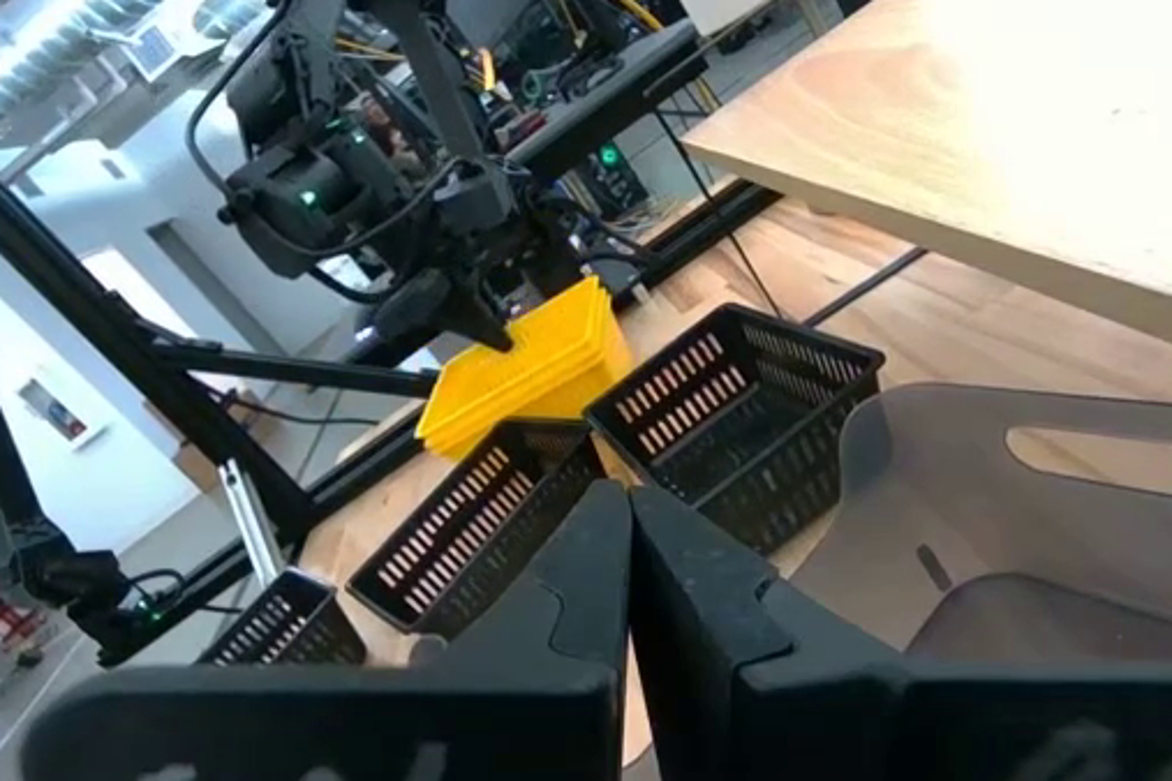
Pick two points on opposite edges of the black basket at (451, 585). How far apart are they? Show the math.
Physical span: about 16.9 cm
Opposite edges: (390, 623), (582, 423)
Apparent span = sqrt((582 - 390)^2 + (623 - 423)^2) = 277 px
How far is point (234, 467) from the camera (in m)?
0.733
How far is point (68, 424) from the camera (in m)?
4.231
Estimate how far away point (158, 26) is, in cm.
368.1
